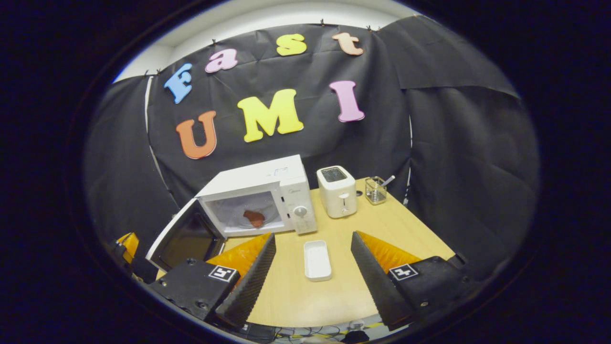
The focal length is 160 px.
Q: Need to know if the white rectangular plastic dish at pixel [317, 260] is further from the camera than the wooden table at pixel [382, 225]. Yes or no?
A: No.
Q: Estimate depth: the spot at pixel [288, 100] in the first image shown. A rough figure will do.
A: 0.80 m.
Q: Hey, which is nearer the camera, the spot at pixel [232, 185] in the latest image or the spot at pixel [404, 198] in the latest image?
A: The spot at pixel [232, 185] in the latest image.
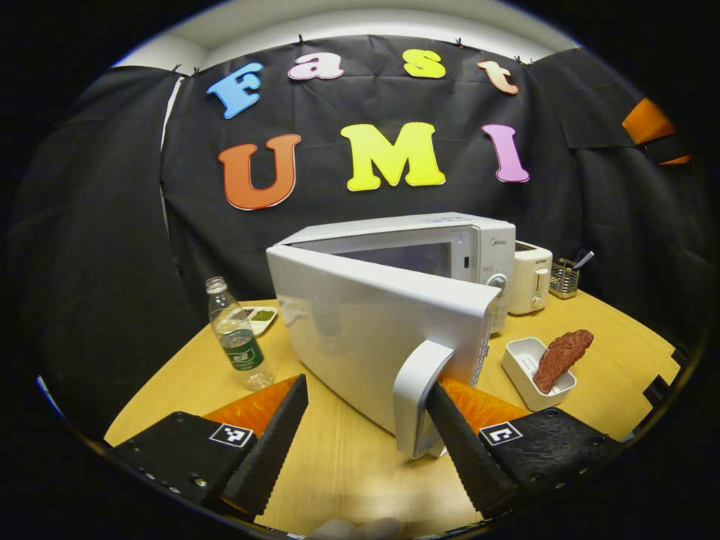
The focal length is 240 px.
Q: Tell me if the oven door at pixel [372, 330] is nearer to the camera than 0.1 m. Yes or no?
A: No.
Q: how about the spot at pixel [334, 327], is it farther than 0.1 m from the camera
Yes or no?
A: Yes.
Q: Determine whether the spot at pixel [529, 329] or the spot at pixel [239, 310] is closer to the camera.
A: The spot at pixel [239, 310].
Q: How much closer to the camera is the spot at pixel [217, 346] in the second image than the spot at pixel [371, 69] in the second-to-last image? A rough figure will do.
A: 0.22 m.
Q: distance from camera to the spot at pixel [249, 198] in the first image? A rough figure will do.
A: 0.69 m.
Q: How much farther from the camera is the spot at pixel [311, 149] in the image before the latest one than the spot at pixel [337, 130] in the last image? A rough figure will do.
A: 0.19 m.
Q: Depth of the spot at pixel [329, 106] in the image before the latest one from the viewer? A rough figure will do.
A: 0.81 m.
